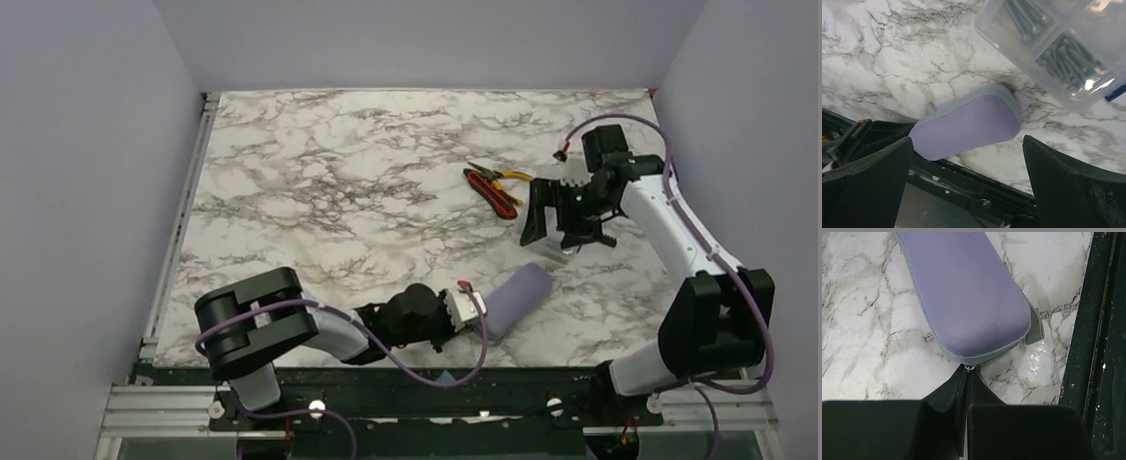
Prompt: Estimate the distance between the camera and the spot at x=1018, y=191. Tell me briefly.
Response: The spot at x=1018, y=191 sits about 34.3cm away.

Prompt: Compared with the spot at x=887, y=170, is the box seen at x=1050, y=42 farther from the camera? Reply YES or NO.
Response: YES

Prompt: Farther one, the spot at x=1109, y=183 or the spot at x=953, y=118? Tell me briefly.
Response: The more distant is the spot at x=953, y=118.

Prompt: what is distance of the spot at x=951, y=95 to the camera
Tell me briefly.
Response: 28.4cm from the camera.

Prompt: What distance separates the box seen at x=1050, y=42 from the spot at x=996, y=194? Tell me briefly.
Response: Looks like 29.8cm.

